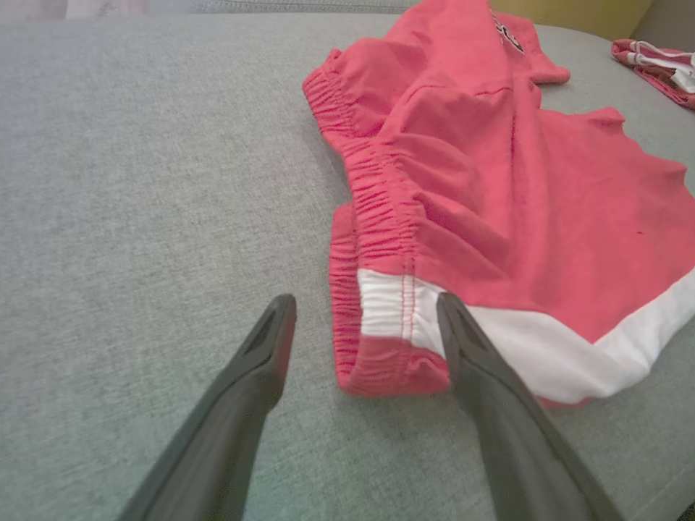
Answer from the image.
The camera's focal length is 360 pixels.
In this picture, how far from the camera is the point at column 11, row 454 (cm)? 10.1
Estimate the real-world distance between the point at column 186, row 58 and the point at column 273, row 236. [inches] 6.6
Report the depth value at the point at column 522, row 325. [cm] 11.9
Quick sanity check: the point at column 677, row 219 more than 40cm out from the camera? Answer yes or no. No.
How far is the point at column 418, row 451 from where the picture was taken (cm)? 12.2
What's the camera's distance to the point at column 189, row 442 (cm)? 6.1
